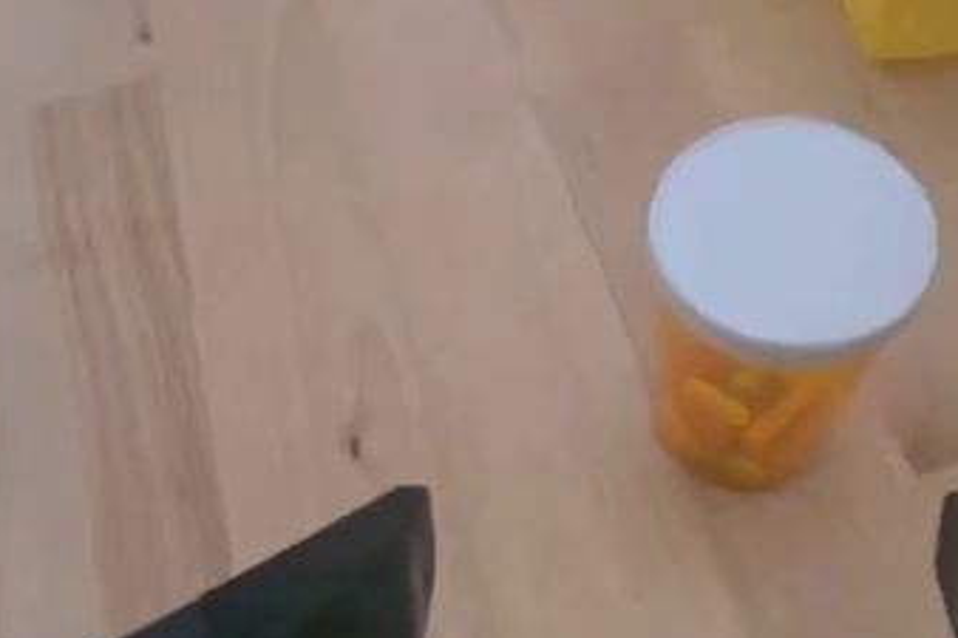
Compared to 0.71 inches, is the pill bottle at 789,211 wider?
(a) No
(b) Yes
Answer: (b) Yes
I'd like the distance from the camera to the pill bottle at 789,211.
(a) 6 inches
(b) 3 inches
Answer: (a) 6 inches
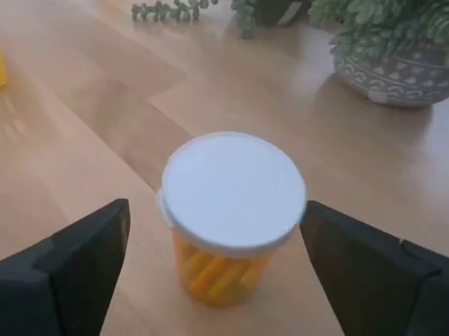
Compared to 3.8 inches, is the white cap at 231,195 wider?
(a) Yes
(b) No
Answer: (b) No
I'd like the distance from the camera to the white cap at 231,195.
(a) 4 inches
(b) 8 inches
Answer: (a) 4 inches
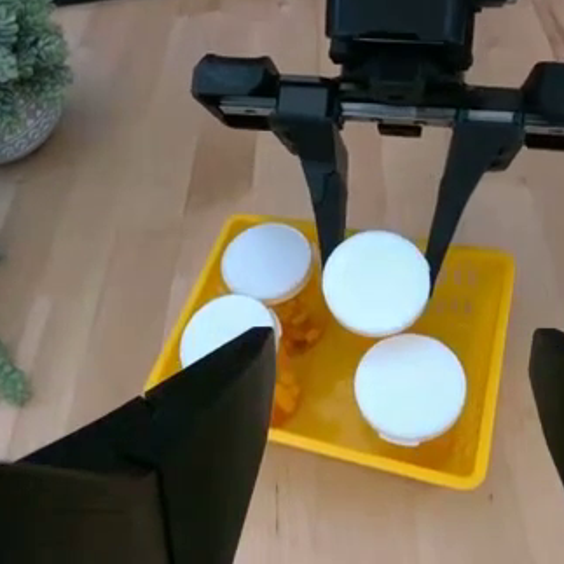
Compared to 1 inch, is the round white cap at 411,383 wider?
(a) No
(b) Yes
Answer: (b) Yes
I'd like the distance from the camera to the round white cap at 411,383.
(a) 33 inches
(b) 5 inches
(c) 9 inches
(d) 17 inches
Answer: (c) 9 inches
